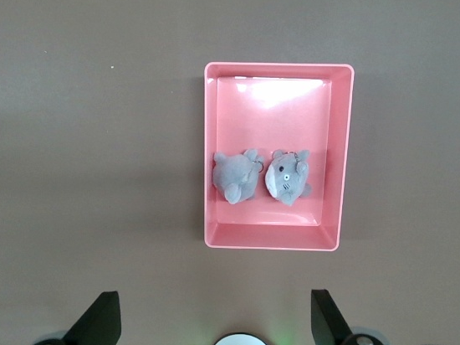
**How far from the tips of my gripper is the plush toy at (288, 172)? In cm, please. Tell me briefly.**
The Euclidean distance from the gripper fingertips to the plush toy at (288, 172) is 43.1 cm.

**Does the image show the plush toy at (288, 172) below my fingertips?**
No.

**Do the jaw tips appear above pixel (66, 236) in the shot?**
No.

